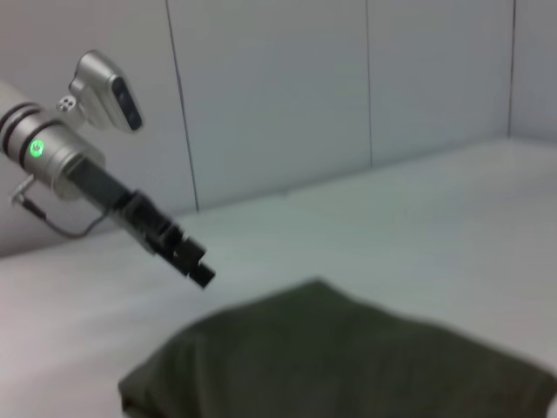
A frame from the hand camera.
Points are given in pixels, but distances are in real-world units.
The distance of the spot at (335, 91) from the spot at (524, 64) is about 47 cm.
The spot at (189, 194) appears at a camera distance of 94 cm.
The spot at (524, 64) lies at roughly 118 cm from the camera.
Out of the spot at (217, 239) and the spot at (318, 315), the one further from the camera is the spot at (217, 239).
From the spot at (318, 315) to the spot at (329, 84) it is 61 cm.
